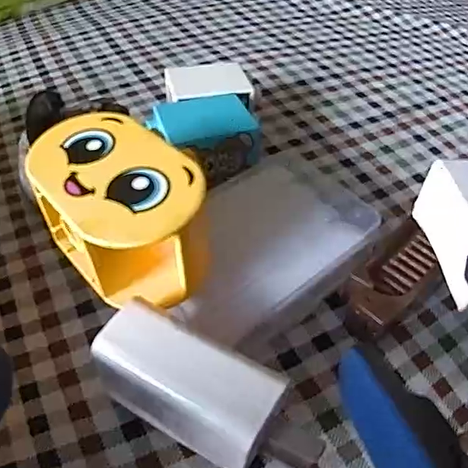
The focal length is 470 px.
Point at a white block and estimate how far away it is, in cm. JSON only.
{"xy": [208, 82], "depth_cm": 21.1}
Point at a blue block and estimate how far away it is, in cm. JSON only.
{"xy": [204, 126], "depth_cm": 18.5}
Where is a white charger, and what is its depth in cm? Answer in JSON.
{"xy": [196, 389], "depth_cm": 10.2}
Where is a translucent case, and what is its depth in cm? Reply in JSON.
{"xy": [280, 252], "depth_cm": 14.7}
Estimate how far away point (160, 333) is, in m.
0.112
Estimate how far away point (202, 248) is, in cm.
12.8
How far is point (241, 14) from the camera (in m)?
0.351
